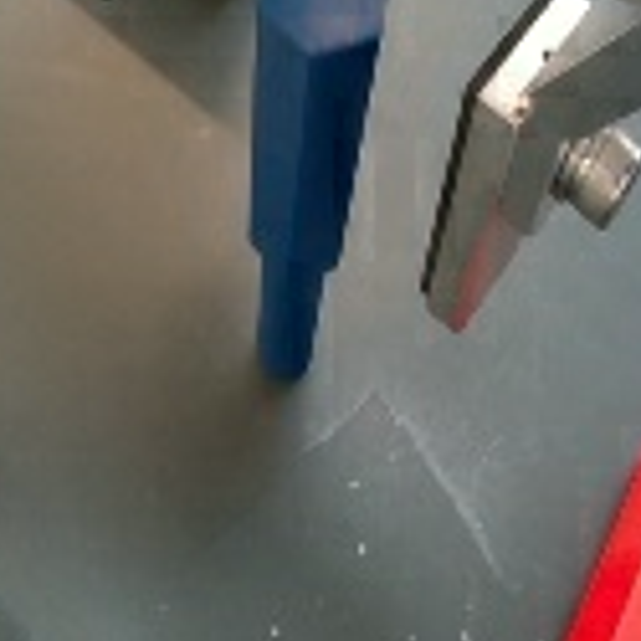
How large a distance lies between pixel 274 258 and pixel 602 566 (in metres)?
0.094

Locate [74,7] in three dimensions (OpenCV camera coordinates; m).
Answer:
(-0.079, -0.076, 0.247)

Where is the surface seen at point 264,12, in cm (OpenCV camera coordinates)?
(-0.9, -3.6, 12.4)

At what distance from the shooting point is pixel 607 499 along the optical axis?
0.211 metres

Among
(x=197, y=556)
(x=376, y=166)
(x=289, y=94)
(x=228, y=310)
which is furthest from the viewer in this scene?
(x=376, y=166)

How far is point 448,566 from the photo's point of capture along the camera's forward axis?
0.657 ft

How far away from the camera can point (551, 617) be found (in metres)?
0.199

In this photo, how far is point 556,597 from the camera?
20.1 centimetres

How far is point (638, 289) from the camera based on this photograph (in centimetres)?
23.3

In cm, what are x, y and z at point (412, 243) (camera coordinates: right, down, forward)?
(2.6, -1.7, 23.0)

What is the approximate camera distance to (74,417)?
20.2 centimetres

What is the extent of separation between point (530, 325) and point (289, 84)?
11.8 centimetres

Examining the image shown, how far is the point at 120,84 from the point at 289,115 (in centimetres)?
12.2

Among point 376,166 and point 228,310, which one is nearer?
point 228,310

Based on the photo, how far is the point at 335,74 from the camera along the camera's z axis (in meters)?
0.125

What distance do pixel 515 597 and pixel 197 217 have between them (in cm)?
11.1

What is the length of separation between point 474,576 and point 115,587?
0.283 feet

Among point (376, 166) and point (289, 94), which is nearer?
point (289, 94)

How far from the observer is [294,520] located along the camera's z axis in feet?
0.655

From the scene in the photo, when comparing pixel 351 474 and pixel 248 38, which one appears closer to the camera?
pixel 351 474

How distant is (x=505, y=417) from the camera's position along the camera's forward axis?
8.48 inches

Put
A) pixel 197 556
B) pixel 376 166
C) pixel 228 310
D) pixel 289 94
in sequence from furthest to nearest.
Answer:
pixel 376 166, pixel 228 310, pixel 197 556, pixel 289 94
